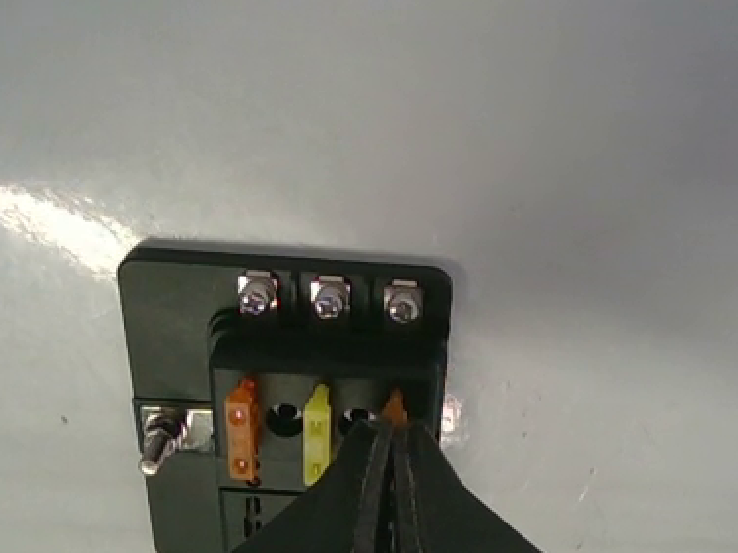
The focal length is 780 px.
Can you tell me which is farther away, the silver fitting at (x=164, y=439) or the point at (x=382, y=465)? the silver fitting at (x=164, y=439)
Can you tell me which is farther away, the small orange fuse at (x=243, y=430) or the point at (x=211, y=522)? the point at (x=211, y=522)
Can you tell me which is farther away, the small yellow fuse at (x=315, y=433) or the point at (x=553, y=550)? the point at (x=553, y=550)
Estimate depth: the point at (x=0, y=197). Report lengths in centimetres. 16.6 centimetres
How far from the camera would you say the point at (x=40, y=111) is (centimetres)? 15.8 centimetres
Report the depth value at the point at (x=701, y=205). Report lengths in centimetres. 15.2 centimetres
